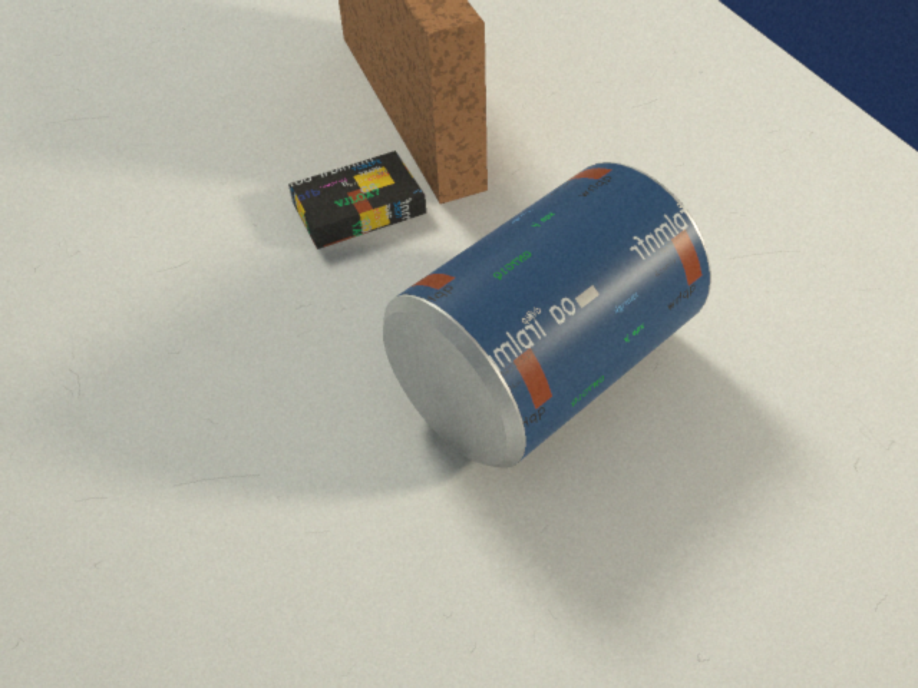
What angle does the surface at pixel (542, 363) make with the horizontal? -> 52 degrees.
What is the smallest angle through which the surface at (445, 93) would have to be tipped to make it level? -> 90 degrees.
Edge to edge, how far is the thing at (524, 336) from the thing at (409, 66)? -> 6 cm.
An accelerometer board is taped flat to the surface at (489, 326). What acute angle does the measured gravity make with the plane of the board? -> 71 degrees.
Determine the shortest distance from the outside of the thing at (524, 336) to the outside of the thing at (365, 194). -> 7 cm.
